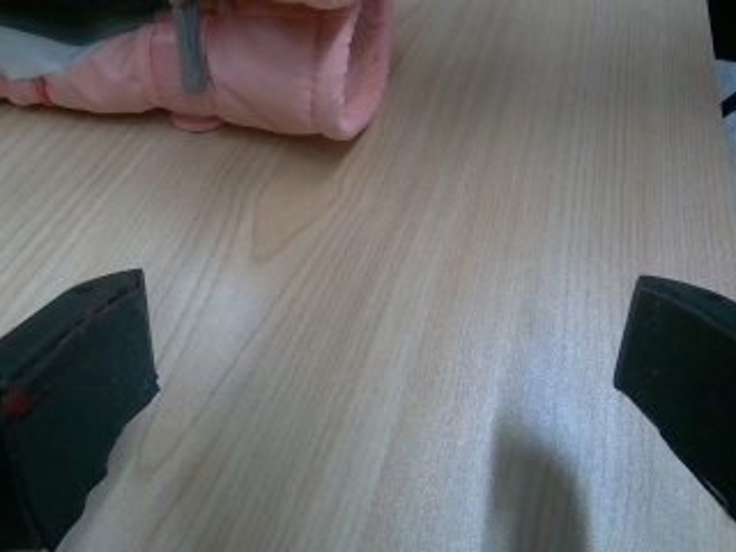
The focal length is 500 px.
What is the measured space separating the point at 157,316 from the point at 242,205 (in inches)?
1.65

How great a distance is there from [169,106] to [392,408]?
115 mm

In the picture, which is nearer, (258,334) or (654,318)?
(654,318)

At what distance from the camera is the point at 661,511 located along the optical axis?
0.345ft

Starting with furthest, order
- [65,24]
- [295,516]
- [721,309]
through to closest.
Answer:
[65,24]
[295,516]
[721,309]

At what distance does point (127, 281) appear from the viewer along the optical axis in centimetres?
8.1

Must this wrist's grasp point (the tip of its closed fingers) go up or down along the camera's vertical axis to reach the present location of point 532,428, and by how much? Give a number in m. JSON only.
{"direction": "down", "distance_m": 0.026}

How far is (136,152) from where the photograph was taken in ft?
0.513

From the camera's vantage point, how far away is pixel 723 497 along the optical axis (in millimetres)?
74

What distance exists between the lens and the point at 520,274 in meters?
0.138

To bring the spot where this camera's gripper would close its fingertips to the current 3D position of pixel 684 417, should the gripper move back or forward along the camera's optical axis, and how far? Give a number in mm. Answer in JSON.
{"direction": "back", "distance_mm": 34}

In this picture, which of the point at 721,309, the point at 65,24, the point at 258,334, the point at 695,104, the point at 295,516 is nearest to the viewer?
the point at 721,309

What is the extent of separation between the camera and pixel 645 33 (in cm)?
21.6

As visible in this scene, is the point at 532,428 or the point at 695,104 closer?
the point at 532,428

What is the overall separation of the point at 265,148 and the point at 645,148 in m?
0.126

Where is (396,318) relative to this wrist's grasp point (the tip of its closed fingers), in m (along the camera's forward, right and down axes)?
(0.014, 0.004, 0.003)

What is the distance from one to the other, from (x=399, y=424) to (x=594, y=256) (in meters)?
0.075

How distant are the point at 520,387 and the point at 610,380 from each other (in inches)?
0.86

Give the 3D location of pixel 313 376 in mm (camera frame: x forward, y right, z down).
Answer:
(117, -13, 24)

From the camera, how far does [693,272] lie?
14.2 centimetres

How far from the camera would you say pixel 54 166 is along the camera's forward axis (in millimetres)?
151

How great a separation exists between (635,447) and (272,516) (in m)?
0.080

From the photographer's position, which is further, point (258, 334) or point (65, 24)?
point (65, 24)

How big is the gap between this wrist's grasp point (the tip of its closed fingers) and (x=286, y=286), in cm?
3.0

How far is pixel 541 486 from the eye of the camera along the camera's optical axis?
106 millimetres

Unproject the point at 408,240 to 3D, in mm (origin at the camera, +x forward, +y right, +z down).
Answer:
(142, 11, -10)

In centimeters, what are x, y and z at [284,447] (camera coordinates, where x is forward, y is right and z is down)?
(10.7, -1.8, 3.7)
